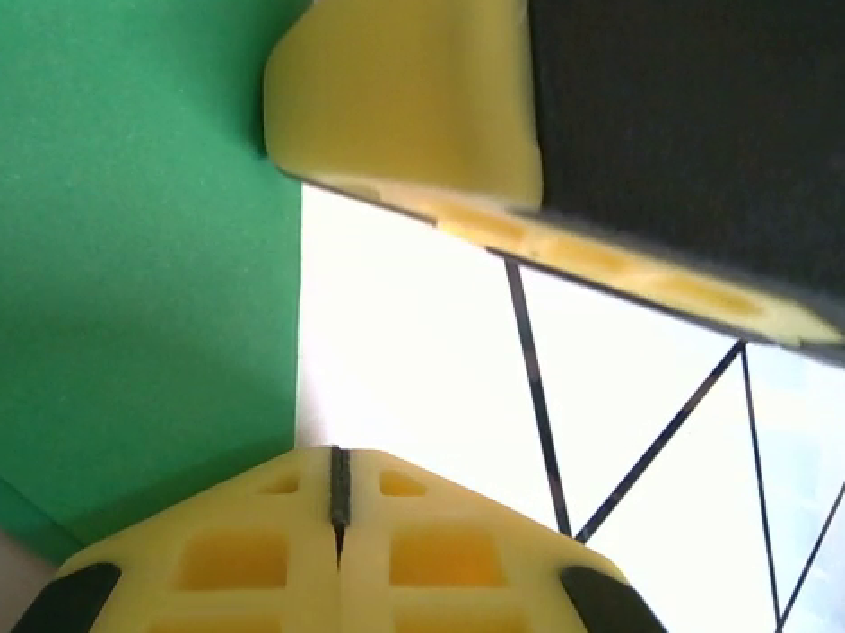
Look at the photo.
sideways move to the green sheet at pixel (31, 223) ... Left: 3 centimeters.
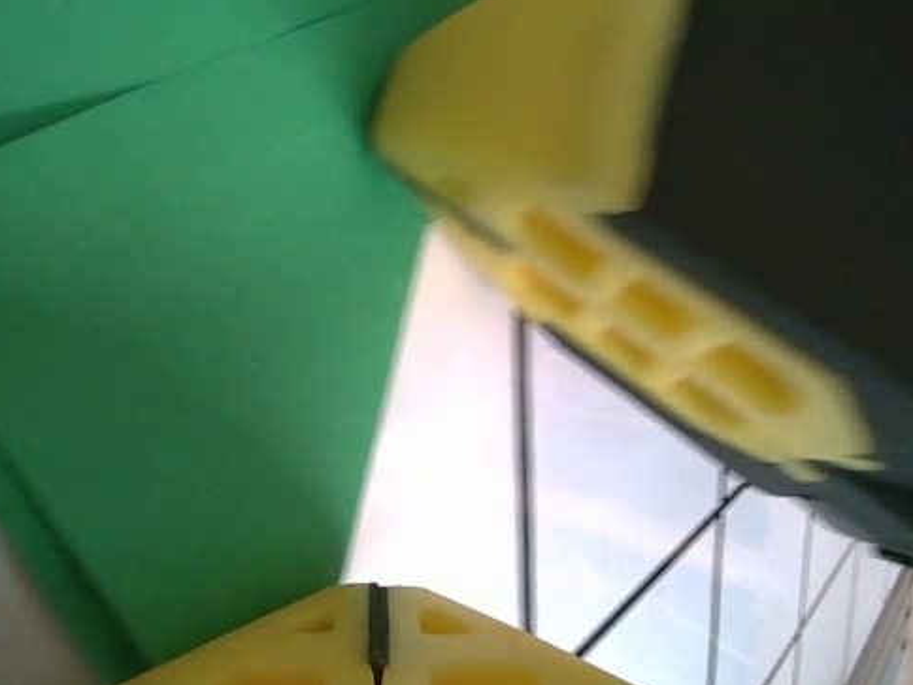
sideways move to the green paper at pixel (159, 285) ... Left: 2 centimeters.
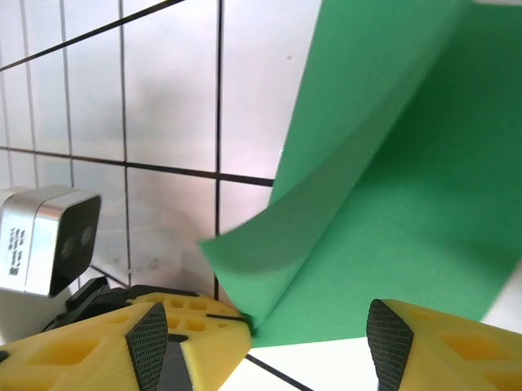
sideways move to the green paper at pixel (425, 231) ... Right: 6 centimeters.
